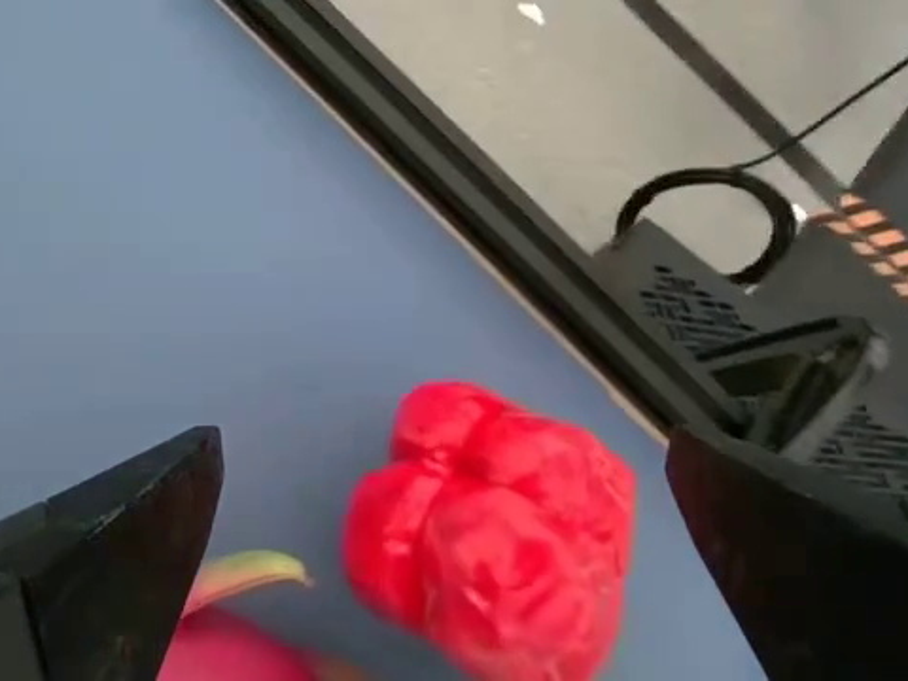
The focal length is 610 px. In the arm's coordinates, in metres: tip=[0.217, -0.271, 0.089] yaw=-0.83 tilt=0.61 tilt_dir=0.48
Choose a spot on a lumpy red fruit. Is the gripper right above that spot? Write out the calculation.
Lumpy red fruit: at (496, 521)
Where the gripper would land: (397, 457)
Offset right in the picture ≈ 0.018 m
Offset up in the picture ≈ -0.013 m
Picture right, in the arm's axes = (cos(yaw), sin(yaw)) = (cos(-0.83), sin(-0.83)) = (0.675, -0.738)
Picture up, in the arm's axes = (-sin(yaw), cos(yaw)) = (0.738, 0.675)
Move = offset right · picture right + offset up · picture up = 0.018 · (0.675, -0.738) + (-0.013) · (0.738, 0.675) = (0.003, -0.022) m
Goal = tip + move = (0.217, -0.271) + (0.003, -0.022) = (0.220, -0.293) m
Distance to move = √(0.003² + (-0.022)²) = 0.022 m
Lined up (within 0.02 m)? 0.022 ≥ 0.02, so no
